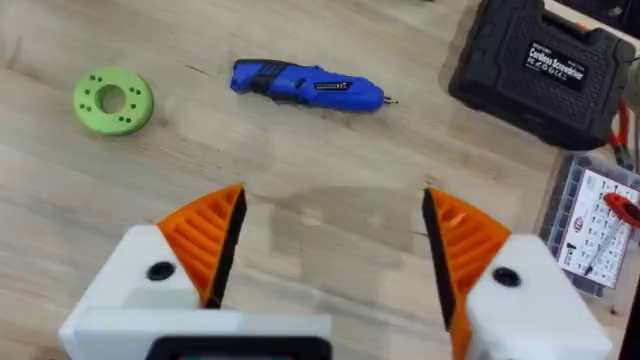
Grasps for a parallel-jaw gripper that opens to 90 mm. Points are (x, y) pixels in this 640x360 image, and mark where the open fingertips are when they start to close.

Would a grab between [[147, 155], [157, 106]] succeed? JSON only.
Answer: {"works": false, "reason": "slips"}

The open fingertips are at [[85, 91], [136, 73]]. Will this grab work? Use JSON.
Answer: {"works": false, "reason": "finger_hits_object"}

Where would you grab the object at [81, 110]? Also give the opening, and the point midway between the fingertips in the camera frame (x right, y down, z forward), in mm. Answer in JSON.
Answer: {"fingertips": [[118, 102], [140, 69]], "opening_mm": 53, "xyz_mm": [-256, -118, 481]}

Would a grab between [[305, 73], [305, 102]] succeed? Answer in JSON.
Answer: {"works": false, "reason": "too_narrow"}

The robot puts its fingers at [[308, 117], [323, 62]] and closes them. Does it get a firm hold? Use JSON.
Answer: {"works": true}

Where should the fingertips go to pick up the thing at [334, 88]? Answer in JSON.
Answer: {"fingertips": [[305, 114], [311, 61]]}

